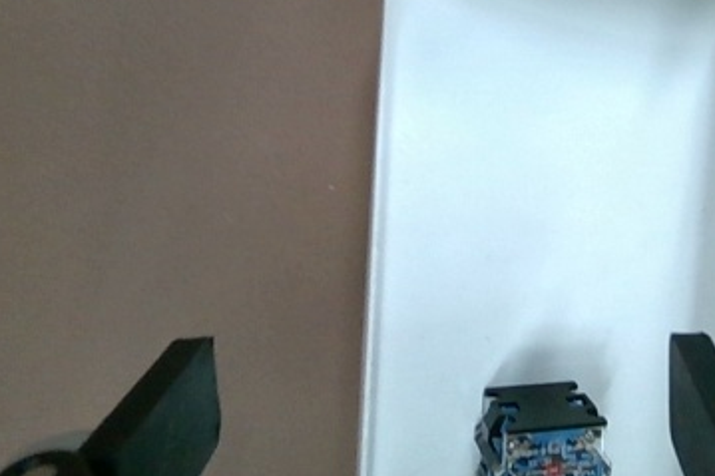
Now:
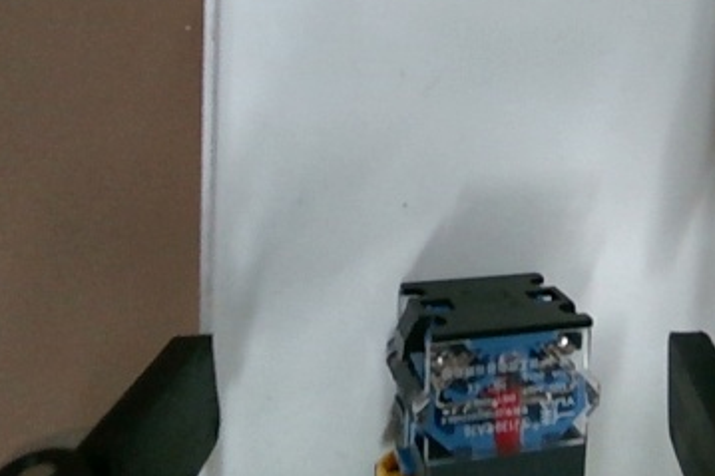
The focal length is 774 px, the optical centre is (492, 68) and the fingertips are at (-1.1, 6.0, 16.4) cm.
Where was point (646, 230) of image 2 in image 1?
[644, 357]
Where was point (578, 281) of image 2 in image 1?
[599, 393]
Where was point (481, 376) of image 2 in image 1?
[537, 456]
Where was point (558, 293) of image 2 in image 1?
[586, 399]
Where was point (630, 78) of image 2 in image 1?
[634, 257]
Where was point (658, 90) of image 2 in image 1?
[653, 264]
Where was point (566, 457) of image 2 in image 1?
out of view
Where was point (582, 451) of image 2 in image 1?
out of view
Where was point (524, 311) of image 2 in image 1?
[564, 413]
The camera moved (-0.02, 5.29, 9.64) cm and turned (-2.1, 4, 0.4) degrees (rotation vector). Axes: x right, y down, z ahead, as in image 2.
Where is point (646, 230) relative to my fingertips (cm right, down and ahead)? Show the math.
Same point in image 1: (644, 357)
Lens distortion: small
Without the rotation = (644, 357) rotated by (2.1, -4, -0.4) degrees = (589, 321)
Disparity in y = 321 - 230 = 91 px
Pixels from centre = 321 - 68 = 253 px
Depth = (focal length · move down - pixels from centre · move ahead) / disparity = (774 · 5.29 - 253 · 9.64) / 91 = (4094.46 - 2438.92) / 91 = 1655.54 / 91 = 18.2 cm
Right of the camera = (x - centre x) · depth / focal length = (646 - 492) · 18.2 / 774 = 3.6 cm
Down from the camera = (y - centre y) · depth / focal length = (230 - 68) · 18.2 / 774 = 3.8 cm
Offset = (right, down, depth) - fingertips = (3.6, 3.8, 18.2) - (-1.1, 6.0, 16.4) = (4.7, -2.2, 1.8) cm
Would the fingertips close on that exact spot? no
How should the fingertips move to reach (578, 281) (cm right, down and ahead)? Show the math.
Same point in image 1: (599, 393)
Lens distortion: small
Without the rotation = (599, 393) rotated by (2.1, -4, -0.4) degrees = (545, 357)
Disparity in y = 357 - 281 = 76 px
Pixels from centre = 357 - 68 = 289 px
Depth = (focal length · move down - pixels from centre · move ahead) / disparity = (774 · 5.29 - 289 · 9.64) / 76 = (4094.46 - 2785.96) / 76 = 1308.5 / 76 = 17.2 cm
Right of the camera = (x - centre x) · depth / focal length = (578 - 492) · 17.2 / 774 = 1.9 cm
Down from the camera = (y - centre y) · depth / focal length = (281 - 68) · 17.2 / 774 = 4.7 cm
Offset = (right, down, depth) - fingertips = (1.9, 4.7, 17.2) - (-1.1, 6.0, 16.4) = (3.0, -1.3, 0.8) cm
Would the fingertips close on that exact spot? maybe
